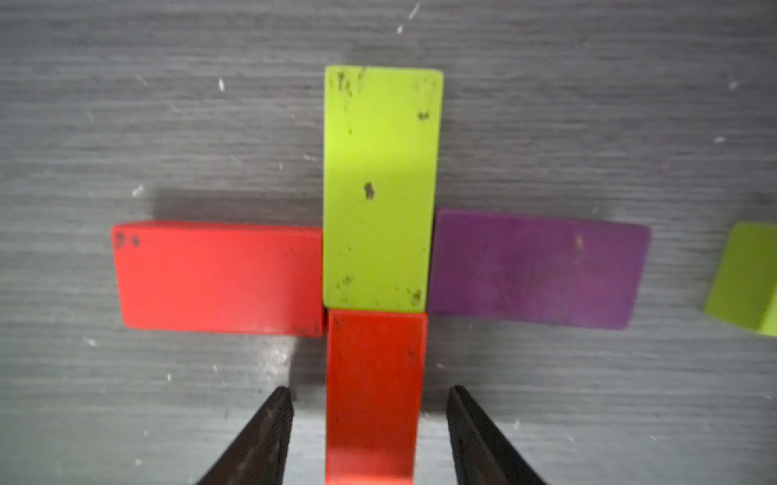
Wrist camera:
Which way in the onboard image, up or down, gets the tool pointing at the red stem block at 376,348? Up
How far the fingers are from the purple block at 535,269? Give it in metres. 0.066 m
Is the red crossbar block at 218,279 positioned to the left or right of the gripper in this frame? Left
How much more must the gripper move forward for its fingers to be level with the lime green block at 381,185? Give it in metres. 0.005 m
How far sideways must you move the gripper to be aligned with the lime green block at 381,185? Give it in metres. 0.001 m right
Range to the red stem block at 376,348? Give it in metres. 0.077 m
